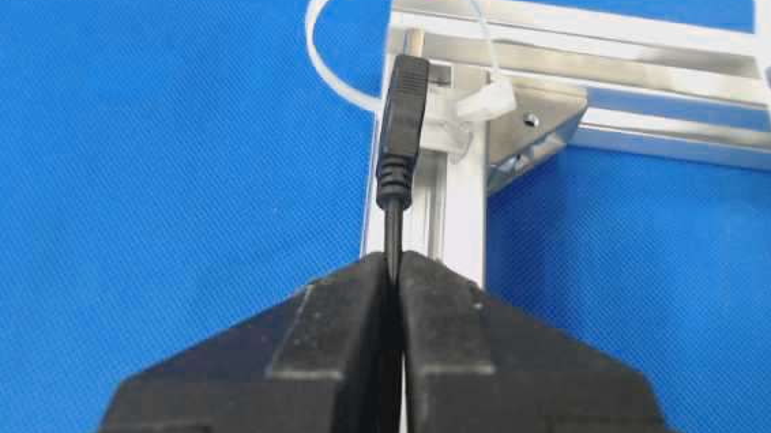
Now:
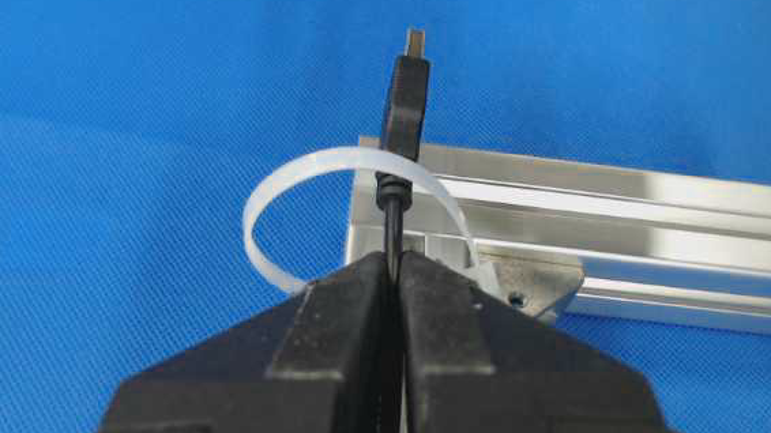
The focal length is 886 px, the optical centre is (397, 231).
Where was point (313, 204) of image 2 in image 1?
[354, 52]
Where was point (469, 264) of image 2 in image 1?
[489, 82]
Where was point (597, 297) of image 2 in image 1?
[600, 129]
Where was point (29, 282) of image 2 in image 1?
[109, 108]
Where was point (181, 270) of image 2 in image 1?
[239, 102]
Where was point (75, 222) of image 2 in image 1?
[146, 61]
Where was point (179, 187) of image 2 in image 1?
[235, 35]
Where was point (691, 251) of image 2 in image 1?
[685, 85]
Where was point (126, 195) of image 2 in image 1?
[189, 40]
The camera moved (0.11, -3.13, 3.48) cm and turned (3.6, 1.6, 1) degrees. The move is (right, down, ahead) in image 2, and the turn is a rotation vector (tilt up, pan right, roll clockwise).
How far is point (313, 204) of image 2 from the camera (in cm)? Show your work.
In image 1: (354, 52)
Lens distortion: small
Without the rotation = (354, 52) rotated by (-3.6, -1.6, -1) degrees = (327, 110)
Shift in y = 110 - 204 = -94 px
Pixels from centre = 110 - 231 = -121 px
Depth = (focal length * move down - pixels from centre * move ahead) / shift = (886 * (-3.13) - (-121) * 3.48) / (-94) = (-2773.18 - (-421.08)) / (-94) = -2352.1 / (-94) = 25.0 cm
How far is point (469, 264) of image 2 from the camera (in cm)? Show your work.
In image 1: (489, 82)
Lens distortion: small
Without the rotation = (489, 82) rotated by (-3.6, -1.6, -1) degrees = (461, 138)
Shift in y = 138 - 264 = -126 px
Pixels from centre = 138 - 231 = -93 px
Depth = (focal length * move down - pixels from centre * move ahead) / shift = (886 * (-3.13) - (-93) * 3.48) / (-126) = (-2773.18 - (-323.64)) / (-126) = -2449.54 / (-126) = 19.4 cm
